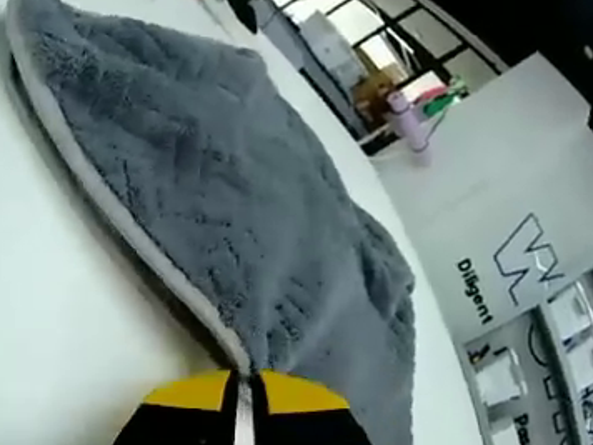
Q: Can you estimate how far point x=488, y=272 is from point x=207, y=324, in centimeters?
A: Looks like 275.7 cm.
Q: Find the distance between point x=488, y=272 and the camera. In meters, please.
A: Roughly 2.397 m.
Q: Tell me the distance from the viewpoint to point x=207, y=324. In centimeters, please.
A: It's about 12.0 cm away.
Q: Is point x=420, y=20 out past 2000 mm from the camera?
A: Yep.
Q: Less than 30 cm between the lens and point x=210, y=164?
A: Yep.
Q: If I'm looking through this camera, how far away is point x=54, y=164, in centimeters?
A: It's roughly 9.9 cm from the lens.
